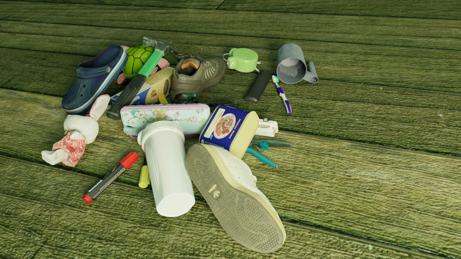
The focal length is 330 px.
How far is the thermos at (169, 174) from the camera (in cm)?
67.8
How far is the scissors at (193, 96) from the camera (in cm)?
80.4
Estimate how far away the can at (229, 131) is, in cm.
73.9
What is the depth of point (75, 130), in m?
0.739
